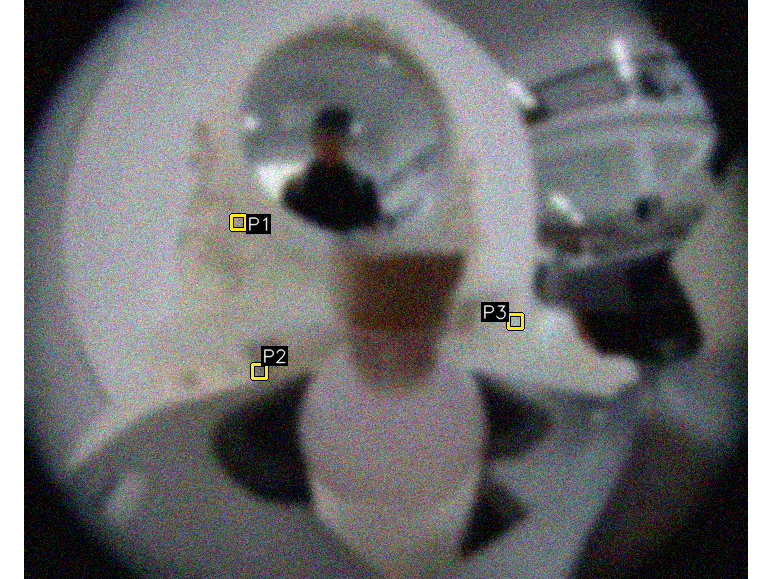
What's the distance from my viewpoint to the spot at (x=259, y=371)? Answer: 7.2 inches
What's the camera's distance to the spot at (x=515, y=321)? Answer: 13.9 inches
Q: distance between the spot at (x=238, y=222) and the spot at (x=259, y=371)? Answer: 8.7 inches
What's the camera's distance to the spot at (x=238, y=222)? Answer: 8.0 inches
